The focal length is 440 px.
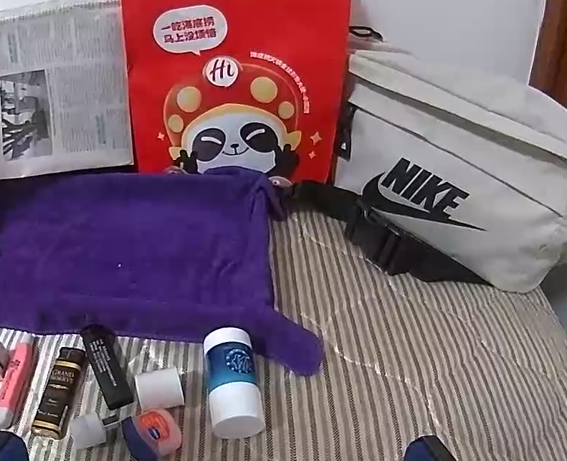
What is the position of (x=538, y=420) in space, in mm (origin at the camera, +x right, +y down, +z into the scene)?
(227, 148, 308)

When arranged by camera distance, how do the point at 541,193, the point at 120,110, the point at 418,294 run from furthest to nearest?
the point at 120,110 > the point at 418,294 > the point at 541,193

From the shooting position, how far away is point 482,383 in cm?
33.7

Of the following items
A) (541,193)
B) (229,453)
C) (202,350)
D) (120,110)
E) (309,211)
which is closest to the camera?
(229,453)

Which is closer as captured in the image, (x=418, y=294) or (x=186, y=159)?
(x=418, y=294)

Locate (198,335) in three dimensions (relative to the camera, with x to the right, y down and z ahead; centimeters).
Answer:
(-6.7, 8.3, 33.9)

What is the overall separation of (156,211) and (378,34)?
343 millimetres

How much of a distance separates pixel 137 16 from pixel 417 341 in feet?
1.348

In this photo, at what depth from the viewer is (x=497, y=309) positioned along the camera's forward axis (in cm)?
41.6

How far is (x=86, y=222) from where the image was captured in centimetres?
45.8

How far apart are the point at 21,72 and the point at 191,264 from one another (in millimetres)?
298

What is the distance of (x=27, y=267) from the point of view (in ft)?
1.284

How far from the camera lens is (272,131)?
481 mm

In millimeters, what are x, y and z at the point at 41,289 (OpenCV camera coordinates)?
(-228, 50, 370)

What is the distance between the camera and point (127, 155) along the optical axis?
0.487 meters

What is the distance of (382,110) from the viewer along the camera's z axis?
0.451 m

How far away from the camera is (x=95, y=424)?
0.252m

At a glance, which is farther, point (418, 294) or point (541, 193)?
point (418, 294)

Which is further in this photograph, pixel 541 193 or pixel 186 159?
pixel 186 159

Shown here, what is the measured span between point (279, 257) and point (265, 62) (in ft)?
0.670

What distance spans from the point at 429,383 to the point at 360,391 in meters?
0.062

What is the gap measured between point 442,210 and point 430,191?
23 millimetres

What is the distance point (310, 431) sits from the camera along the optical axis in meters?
0.289
